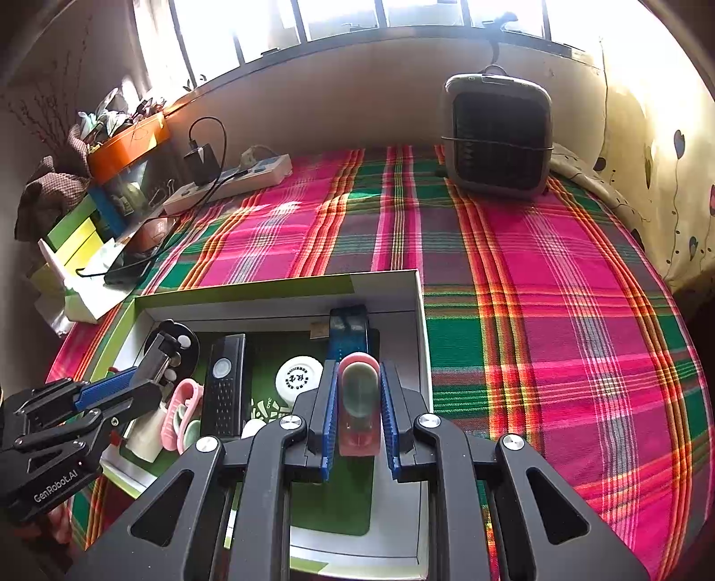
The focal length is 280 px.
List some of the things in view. Plaid cloth, open box, gripper arms, power strip, black cable, grey device, curtain, window.
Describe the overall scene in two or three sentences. A table covered with a colourful plaid cloth stands by a bright window, with an open box of small items in the foreground. Dark gripper arms reach in from the bottom and left. Behind the box are a grey device with a dark front, a power strip with a plugged-in adapter, and assorted clutter on the left.
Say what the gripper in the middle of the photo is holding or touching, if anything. A pink, rounded object with a grey-green oval centre.
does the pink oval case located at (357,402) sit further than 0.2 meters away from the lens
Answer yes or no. No
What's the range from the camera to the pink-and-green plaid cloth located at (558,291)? 0.160 meters
